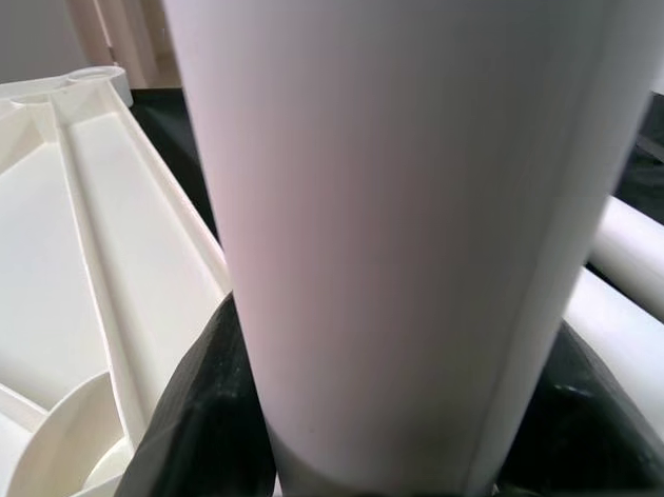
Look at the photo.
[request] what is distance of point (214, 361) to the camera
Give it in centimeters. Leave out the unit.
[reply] 6.1
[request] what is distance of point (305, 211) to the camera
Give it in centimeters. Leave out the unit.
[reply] 4.5
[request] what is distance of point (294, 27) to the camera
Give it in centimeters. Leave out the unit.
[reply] 3.7
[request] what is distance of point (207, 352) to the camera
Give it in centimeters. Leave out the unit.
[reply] 6.3
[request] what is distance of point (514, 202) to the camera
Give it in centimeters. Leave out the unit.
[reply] 4.4
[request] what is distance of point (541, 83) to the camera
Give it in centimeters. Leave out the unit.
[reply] 3.8
